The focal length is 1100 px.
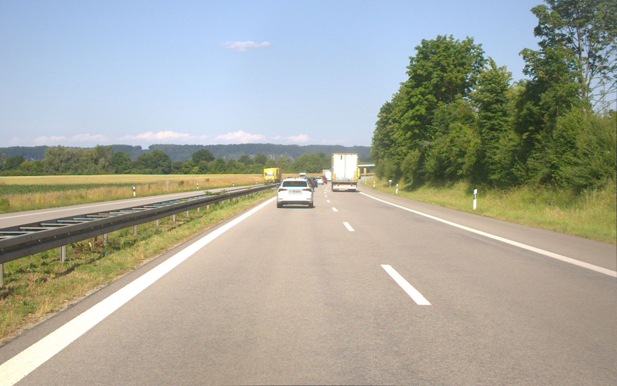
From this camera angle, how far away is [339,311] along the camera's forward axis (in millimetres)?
12497

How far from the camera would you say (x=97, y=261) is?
18759mm

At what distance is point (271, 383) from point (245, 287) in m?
7.09

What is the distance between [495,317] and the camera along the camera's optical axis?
12.1 metres

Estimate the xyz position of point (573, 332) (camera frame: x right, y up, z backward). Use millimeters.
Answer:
(2666, -1419, -10995)

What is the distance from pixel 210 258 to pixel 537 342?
1077 centimetres

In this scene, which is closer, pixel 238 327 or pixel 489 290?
pixel 238 327

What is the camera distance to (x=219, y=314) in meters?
12.2

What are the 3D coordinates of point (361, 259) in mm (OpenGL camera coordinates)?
(999, -1272, -20003)

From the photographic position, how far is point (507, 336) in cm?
1065

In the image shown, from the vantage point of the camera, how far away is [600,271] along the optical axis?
61.4 ft

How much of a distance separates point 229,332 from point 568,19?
43641 mm

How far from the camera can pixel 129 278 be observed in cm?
1652

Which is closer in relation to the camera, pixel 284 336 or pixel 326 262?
pixel 284 336

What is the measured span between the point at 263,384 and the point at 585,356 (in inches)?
121

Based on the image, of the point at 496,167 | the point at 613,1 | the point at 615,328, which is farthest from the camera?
the point at 496,167

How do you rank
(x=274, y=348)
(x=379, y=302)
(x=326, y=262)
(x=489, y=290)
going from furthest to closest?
1. (x=326, y=262)
2. (x=489, y=290)
3. (x=379, y=302)
4. (x=274, y=348)

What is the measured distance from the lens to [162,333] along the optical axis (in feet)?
34.9

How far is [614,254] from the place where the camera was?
22761mm

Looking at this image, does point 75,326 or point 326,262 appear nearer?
point 75,326

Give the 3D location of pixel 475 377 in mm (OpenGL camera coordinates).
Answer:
(1298, -1438, -8479)

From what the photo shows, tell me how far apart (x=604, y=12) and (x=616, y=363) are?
46499mm

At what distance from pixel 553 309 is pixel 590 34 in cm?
4227
